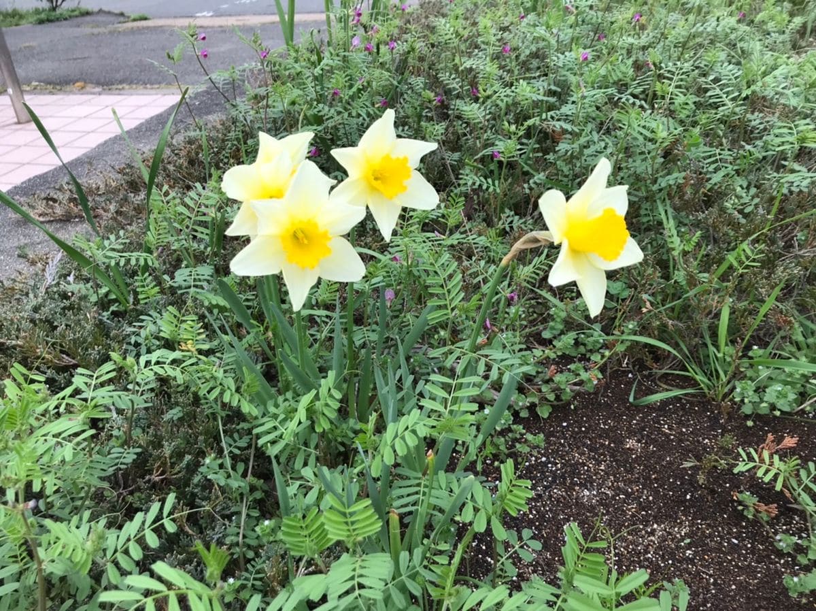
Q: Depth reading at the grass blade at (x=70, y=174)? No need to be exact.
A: I'd say 59 cm.
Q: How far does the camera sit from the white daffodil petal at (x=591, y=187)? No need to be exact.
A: It's about 38 cm away.
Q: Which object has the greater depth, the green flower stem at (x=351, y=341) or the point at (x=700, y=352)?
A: My answer is the point at (x=700, y=352).
